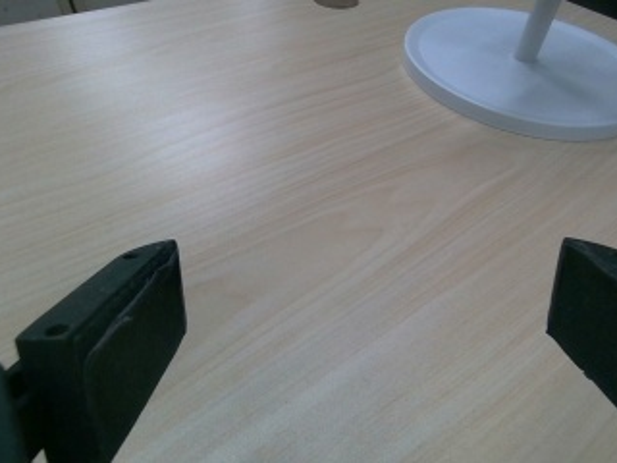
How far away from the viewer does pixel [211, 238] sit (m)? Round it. 0.22 m.
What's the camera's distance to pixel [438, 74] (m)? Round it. 0.32 m.
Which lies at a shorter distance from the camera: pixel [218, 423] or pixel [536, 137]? Pixel [218, 423].
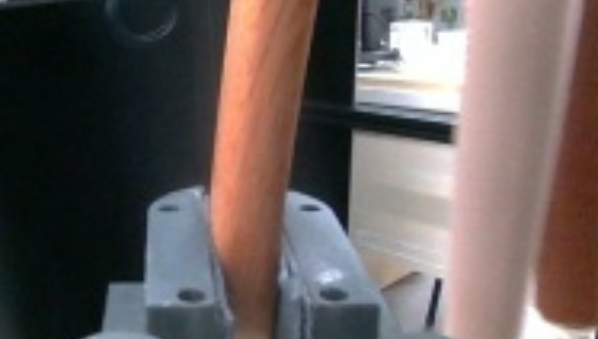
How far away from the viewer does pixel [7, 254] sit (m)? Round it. 1.45 m.
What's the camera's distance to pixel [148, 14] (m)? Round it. 1.62 m.
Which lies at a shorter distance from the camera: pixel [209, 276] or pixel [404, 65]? Pixel [209, 276].
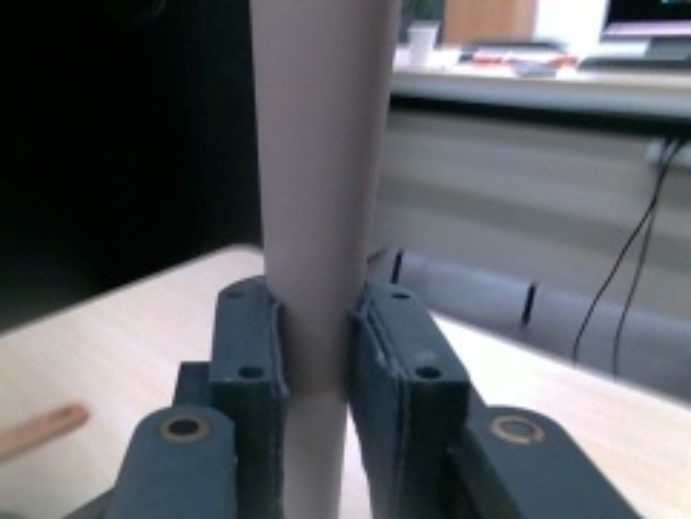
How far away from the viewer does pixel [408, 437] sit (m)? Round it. 0.08 m.
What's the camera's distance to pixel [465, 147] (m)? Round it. 1.61 m.
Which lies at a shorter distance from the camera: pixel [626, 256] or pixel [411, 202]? Pixel [626, 256].
